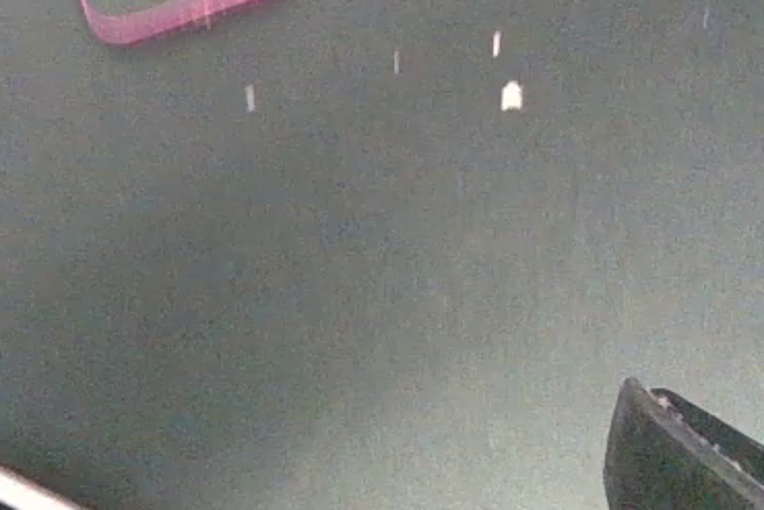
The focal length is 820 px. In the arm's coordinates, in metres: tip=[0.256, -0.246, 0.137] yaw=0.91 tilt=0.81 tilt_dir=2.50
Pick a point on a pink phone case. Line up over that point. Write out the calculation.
Pink phone case: at (188, 11)
Spot straight below the gripper: (309, 449)
Offset right in the picture ≈ -0.038 m
Offset up in the picture ≈ 0.132 m
Picture right, in the arm's axes = (cos(yaw), sin(yaw)) = (cos(0.91), sin(0.91)) = (0.614, 0.790)
Picture up, in the arm's axes = (-sin(yaw), cos(yaw)) = (-0.790, 0.614)
Move = offset right × picture right + offset up × picture up = -0.038 × (0.614, 0.790) + 0.132 × (-0.790, 0.614) = (-0.128, 0.051) m
Target = tip + move = (0.256, -0.246) + (-0.128, 0.051) = (0.128, -0.195) m
Length of the move = √((-0.128)² + 0.051²) = 0.138 m
Lined up before moving (within 0.02 m)? 0.138 ≥ 0.02, so no
